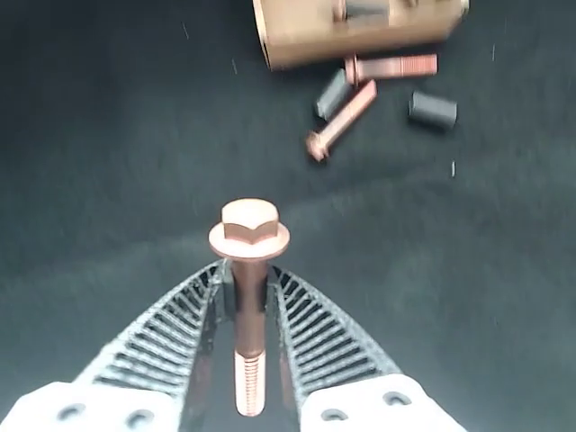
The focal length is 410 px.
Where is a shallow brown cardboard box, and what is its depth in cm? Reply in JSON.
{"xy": [299, 33], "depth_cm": 34.6}
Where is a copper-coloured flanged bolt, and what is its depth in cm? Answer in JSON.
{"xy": [319, 143], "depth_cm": 32.7}
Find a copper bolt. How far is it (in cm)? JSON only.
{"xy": [361, 71], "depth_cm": 33.8}
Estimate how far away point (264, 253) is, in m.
0.11
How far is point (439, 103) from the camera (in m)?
0.33
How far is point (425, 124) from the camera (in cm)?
33.3
